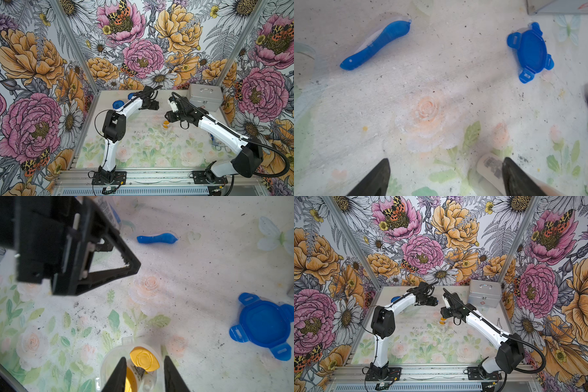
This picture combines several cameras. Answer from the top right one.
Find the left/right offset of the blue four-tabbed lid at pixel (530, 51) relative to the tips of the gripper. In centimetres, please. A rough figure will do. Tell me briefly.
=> 17 centimeters to the right, roughly.
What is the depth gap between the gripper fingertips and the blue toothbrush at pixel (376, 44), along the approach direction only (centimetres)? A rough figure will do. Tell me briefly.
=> Roughly 13 centimeters ahead of the tips.
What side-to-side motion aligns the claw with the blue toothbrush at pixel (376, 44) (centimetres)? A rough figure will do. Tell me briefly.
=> Estimate: 10 centimeters to the left.
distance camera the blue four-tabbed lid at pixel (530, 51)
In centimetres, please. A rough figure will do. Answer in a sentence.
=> It's roughly 29 centimeters from the lens.
